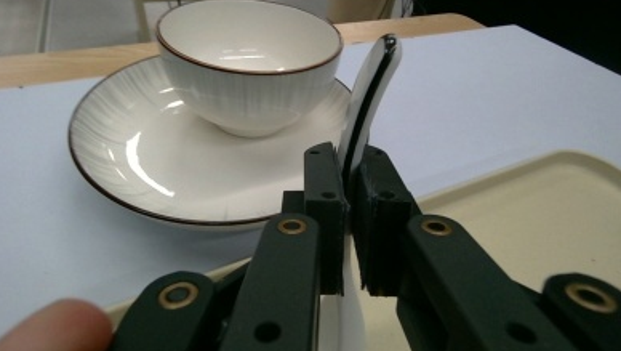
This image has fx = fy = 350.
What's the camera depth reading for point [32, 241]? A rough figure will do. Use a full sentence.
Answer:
The range from the camera to point [32, 241] is 18 cm.
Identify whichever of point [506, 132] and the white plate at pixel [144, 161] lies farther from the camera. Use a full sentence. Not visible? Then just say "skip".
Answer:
Of point [506, 132] and the white plate at pixel [144, 161], the one farther from the camera is point [506, 132].
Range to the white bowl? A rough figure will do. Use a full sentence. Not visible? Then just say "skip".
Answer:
From where the picture was taken, the white bowl is about 26 cm away.
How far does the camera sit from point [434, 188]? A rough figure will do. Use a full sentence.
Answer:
Point [434, 188] is at a depth of 24 cm.
